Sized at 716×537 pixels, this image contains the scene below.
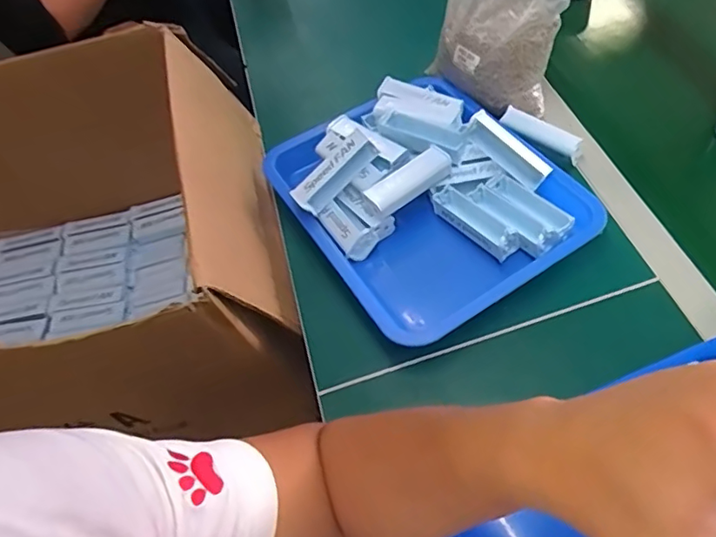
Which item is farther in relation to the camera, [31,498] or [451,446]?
[451,446]

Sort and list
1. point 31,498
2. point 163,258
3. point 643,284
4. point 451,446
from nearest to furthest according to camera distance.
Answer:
1. point 31,498
2. point 451,446
3. point 643,284
4. point 163,258

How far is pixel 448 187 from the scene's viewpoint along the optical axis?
0.600 metres

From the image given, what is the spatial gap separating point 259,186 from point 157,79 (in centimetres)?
21.1

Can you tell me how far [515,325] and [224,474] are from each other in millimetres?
302

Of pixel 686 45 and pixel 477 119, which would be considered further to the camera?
pixel 686 45

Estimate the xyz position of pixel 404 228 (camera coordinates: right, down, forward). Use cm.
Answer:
(5.4, -4.5, 61.7)

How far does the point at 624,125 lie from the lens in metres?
1.397

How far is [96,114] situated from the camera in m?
0.806

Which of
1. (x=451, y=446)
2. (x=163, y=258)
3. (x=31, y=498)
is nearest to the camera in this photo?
(x=31, y=498)

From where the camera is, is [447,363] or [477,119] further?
[477,119]

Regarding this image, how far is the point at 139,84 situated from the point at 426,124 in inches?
15.28

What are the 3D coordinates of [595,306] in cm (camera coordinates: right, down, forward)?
(23.4, 3.8, 51.6)

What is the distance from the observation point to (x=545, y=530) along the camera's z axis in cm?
45.9

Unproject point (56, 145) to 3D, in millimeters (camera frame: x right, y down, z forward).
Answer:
(-423, -175, 849)

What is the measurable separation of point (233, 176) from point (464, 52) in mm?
304

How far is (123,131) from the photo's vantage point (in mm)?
834

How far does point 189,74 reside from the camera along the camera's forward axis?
0.624 meters

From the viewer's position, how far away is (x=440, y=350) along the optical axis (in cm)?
50.9

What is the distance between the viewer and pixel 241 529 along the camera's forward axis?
31.2 cm

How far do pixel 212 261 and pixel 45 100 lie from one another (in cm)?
46.5

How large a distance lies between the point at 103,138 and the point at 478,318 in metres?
0.628

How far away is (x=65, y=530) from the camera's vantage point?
0.241m
